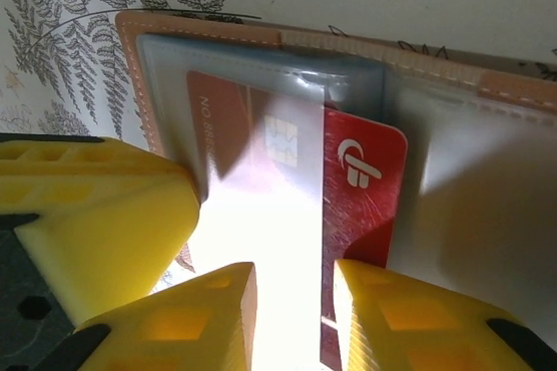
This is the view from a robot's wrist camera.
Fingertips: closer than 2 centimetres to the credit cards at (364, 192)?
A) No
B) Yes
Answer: A
